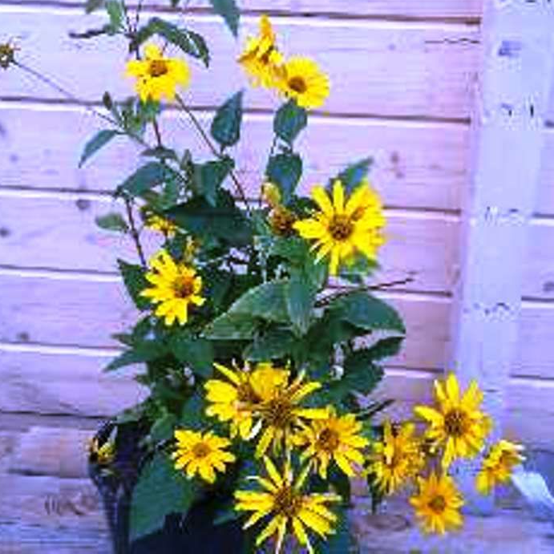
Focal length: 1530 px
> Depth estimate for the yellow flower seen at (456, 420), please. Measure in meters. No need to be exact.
The depth is 1.3 metres.
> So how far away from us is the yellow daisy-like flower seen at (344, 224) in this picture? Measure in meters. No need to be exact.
It's roughly 1.2 metres from the lens.
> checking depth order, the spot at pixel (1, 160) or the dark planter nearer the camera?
The dark planter is nearer.
